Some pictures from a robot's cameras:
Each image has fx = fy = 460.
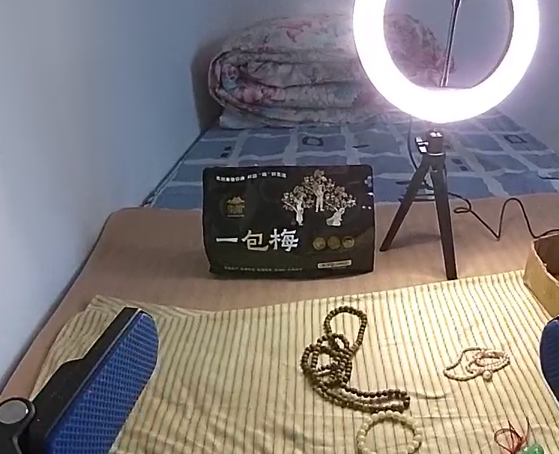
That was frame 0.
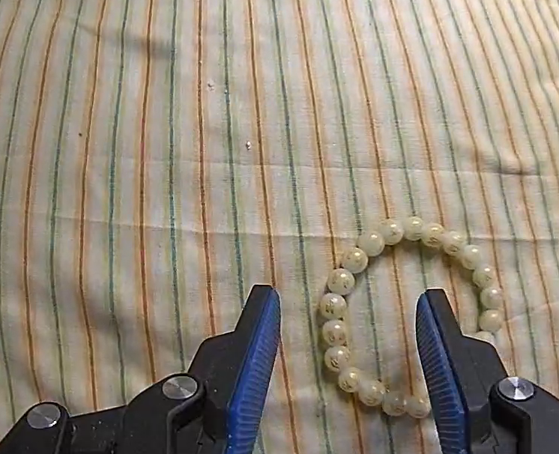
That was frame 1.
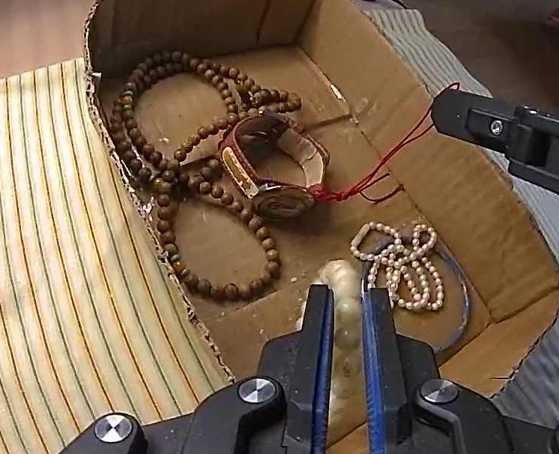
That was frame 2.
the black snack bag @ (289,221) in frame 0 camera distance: 627 millimeters
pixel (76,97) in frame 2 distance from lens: 255 millimeters
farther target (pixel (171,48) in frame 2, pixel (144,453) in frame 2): pixel (171,48) in frame 2
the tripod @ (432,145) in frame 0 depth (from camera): 586 millimeters
